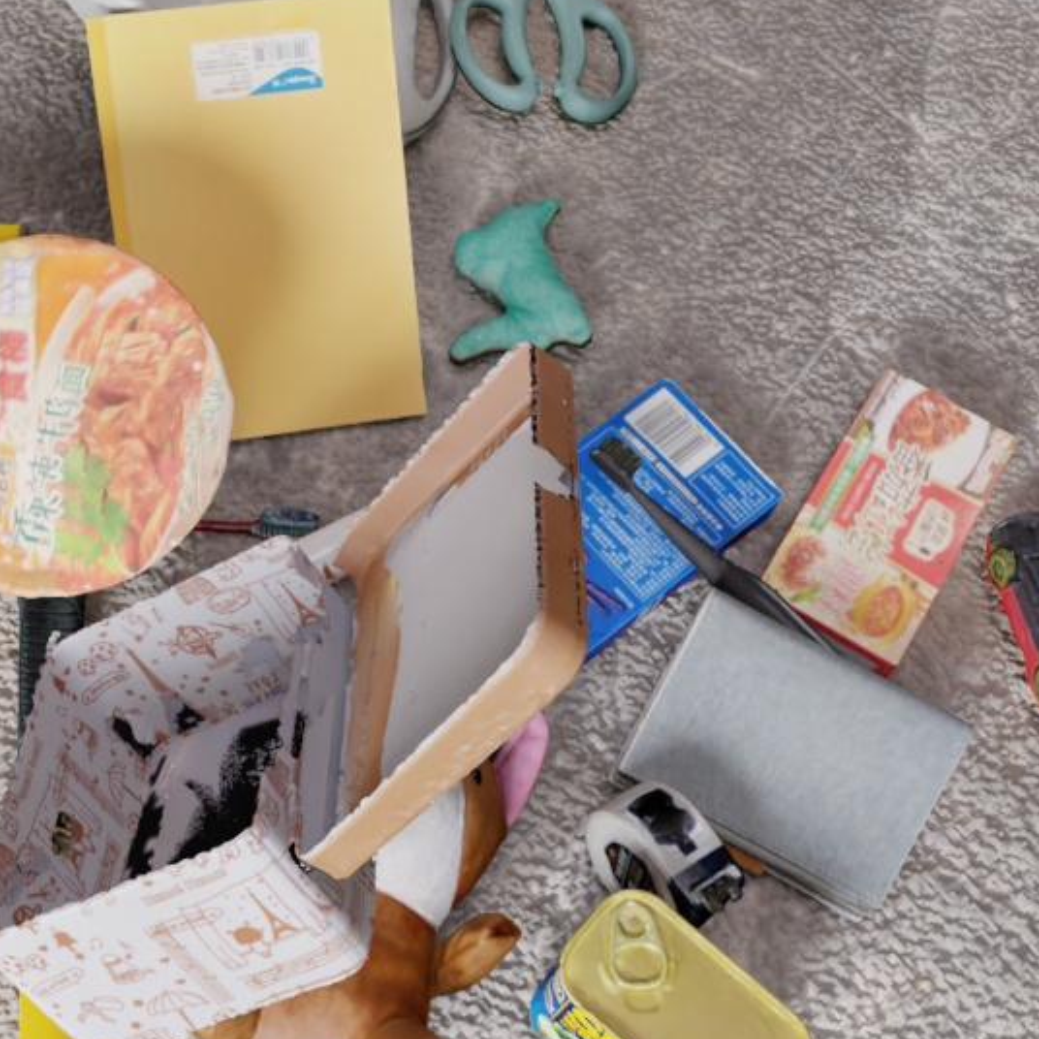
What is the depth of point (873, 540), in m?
0.861
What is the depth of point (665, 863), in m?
0.751
